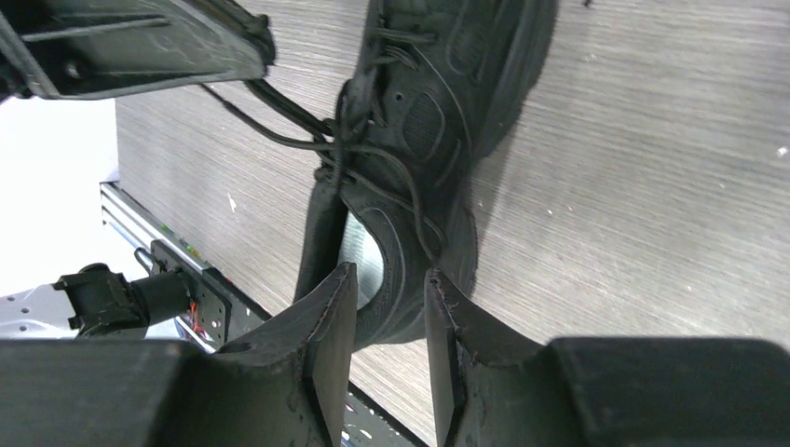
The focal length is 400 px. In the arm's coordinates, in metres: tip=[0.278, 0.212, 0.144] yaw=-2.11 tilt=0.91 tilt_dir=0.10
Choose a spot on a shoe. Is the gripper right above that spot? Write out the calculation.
Shoe: at (454, 53)
Going straight down, the gripper lands at: (522, 220)
Offset right in the picture: about -0.010 m
Offset up in the picture: about 0.086 m
Picture right, in the arm's axes = (cos(yaw), sin(yaw)) = (cos(-2.11), sin(-2.11)) = (-0.513, -0.858)
Picture up, in the arm's axes = (-sin(yaw), cos(yaw)) = (0.858, -0.513)
Move = offset right * picture right + offset up * picture up = -0.010 * (-0.513, -0.858) + 0.086 * (0.858, -0.513) = (0.079, -0.036) m
Target = tip + move = (0.278, 0.212) + (0.079, -0.036) = (0.357, 0.176) m
Distance to move = sqrt(0.079^2 + (-0.036)^2) = 0.087 m
Lined up (within 0.02 m)? 0.087 >= 0.02, so no
